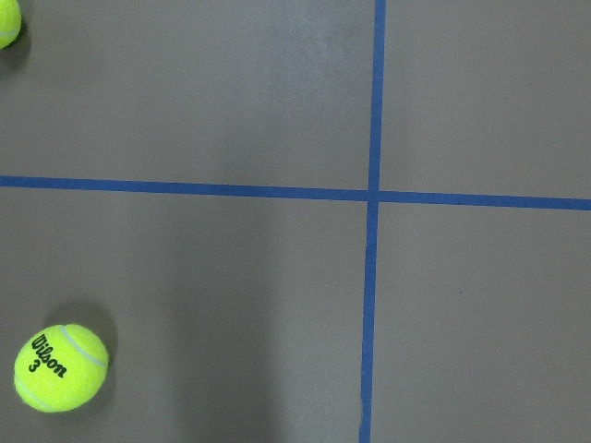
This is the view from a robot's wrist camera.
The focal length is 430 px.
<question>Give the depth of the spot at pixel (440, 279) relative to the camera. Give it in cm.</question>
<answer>38.8 centimetres</answer>
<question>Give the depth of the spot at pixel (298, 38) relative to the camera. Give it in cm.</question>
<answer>40.4 centimetres</answer>
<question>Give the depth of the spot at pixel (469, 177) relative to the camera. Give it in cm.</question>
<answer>39.3 centimetres</answer>
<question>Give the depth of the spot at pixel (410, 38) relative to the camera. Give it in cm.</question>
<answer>40.2 centimetres</answer>
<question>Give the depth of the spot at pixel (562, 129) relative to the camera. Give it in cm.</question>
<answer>39.4 centimetres</answer>
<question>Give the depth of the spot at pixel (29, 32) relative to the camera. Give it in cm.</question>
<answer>40.7 centimetres</answer>
